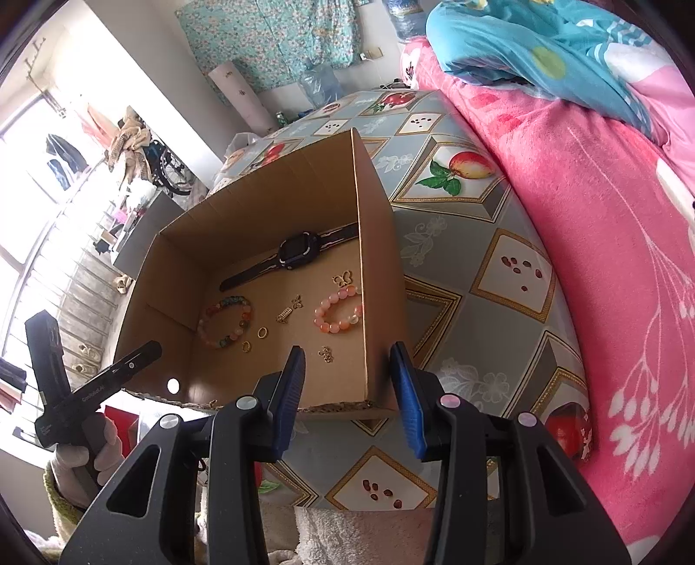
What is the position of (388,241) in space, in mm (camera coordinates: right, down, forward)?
(36, -38, 214)

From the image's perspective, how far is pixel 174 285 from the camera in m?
0.316

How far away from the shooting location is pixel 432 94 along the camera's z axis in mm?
395

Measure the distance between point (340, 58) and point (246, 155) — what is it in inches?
62.51

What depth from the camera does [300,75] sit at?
1.468 m

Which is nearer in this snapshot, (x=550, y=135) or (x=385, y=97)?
(x=550, y=135)

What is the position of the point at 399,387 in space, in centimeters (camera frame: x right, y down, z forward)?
(2.1, 3.9, 9.8)

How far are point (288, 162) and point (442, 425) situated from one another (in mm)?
253

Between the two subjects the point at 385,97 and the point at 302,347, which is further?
the point at 385,97

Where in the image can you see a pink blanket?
[587,217]

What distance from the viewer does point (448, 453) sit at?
2.50 inches

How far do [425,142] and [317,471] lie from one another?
402mm

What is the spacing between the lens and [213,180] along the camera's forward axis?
1763 millimetres

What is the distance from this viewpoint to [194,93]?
1.346 metres

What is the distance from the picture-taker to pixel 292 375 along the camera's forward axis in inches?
3.73

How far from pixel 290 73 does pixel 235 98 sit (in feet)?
1.524

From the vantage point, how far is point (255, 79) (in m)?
1.539

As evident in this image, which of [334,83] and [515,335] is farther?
[334,83]
